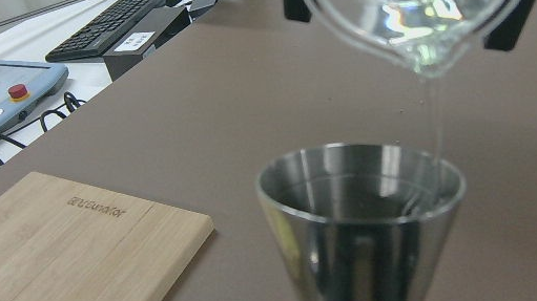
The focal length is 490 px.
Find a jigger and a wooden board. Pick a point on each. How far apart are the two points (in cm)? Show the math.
Jigger: pixel (335, 230), depth ~ 9.1 cm
Wooden board: pixel (79, 256), depth ~ 42.3 cm
Gap in the image plane ~ 24.3 cm
Depth gap = 42.3 - 9.1 = 33.2 cm
Straight-line distance = sqrt(gap in the image plane**2 + depth gap**2) = sqrt(24.3**2 + 33.2**2) = 41.1 cm
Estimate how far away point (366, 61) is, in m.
0.70
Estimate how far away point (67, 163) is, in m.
0.57
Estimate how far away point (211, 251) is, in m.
0.43
